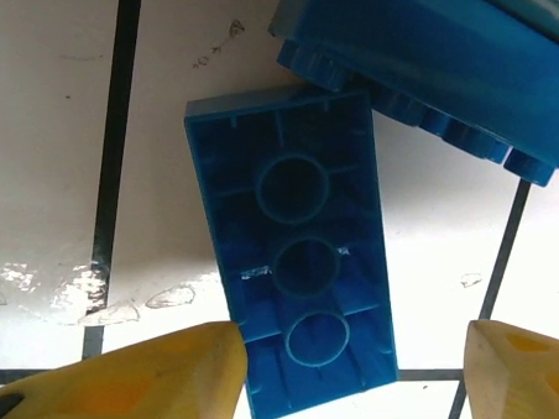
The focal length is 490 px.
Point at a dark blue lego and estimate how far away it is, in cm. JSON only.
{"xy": [283, 156], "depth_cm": 8.8}
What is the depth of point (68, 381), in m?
0.07
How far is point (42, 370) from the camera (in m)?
0.11
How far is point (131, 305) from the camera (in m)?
0.11
